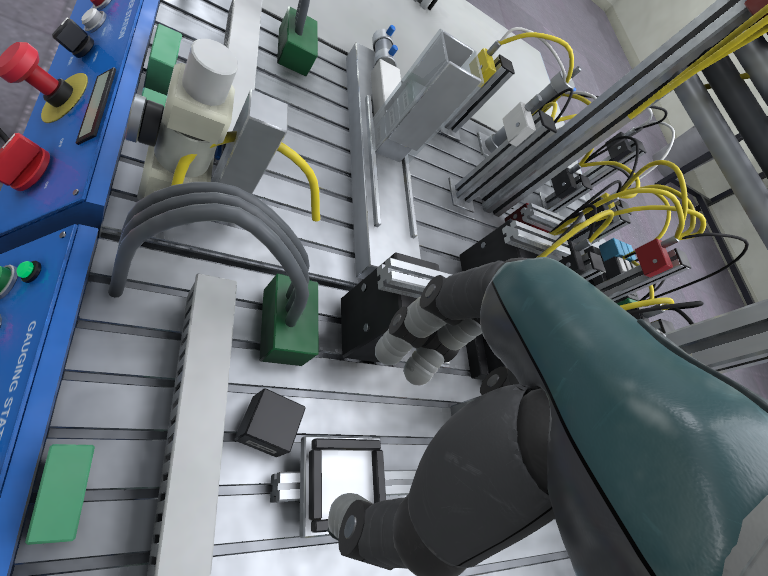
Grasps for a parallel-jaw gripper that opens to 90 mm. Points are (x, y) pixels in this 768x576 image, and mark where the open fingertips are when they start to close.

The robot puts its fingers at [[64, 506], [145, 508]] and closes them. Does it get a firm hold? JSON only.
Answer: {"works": false, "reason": "finger_hits_object"}

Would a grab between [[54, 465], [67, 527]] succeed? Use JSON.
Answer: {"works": false, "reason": "too_narrow"}

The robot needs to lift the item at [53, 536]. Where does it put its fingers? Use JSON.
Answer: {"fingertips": [[14, 496], [104, 495]]}

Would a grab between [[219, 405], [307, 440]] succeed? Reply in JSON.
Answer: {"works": false, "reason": "blocked"}

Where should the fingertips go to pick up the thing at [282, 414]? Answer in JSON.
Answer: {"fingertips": [[256, 470], [275, 384]]}

